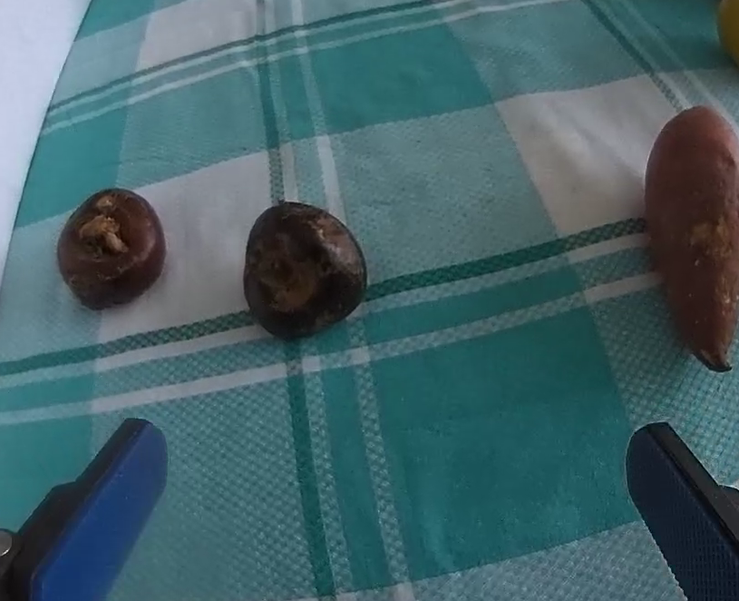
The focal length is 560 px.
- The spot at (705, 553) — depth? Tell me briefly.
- Somewhere near 7.3 cm.
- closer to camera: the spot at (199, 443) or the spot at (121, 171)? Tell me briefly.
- The spot at (199, 443) is in front.
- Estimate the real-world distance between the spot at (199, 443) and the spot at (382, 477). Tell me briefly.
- Looks like 6.1 cm.
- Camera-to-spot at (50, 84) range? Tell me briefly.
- About 29.3 cm.
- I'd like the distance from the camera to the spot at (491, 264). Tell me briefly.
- 19.0 cm, roughly.
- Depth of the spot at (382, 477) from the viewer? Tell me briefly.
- Looks like 16.0 cm.
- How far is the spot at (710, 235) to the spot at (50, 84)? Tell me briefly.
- roughly 35.8 cm
